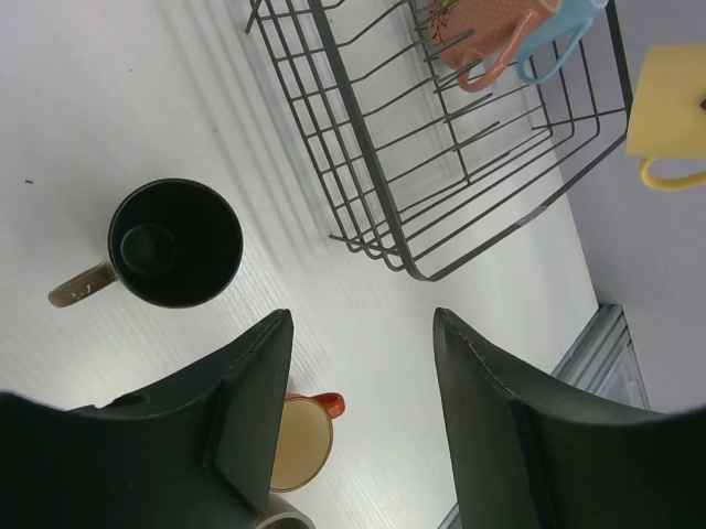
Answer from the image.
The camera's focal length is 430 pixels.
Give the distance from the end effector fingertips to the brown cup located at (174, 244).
19.8 cm.
